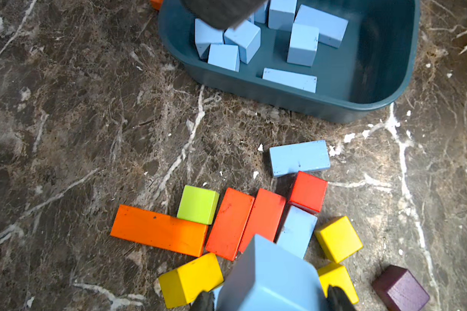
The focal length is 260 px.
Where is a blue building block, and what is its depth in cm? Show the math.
Position in the image: (330, 24)
Edge pixels: (295, 17), (343, 34)
Span in the image = sqrt((343 - 295)**2 + (34 - 17)**2) = 51 px
Real span ~ 5.9 cm
Distance = focal length * real span / span in the image = 260 * 5.9 / 51 = 30.1 cm
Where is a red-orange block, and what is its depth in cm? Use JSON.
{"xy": [226, 234], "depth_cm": 24.7}
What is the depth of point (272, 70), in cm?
28.7
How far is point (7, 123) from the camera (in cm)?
28.5
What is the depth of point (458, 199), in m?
0.274
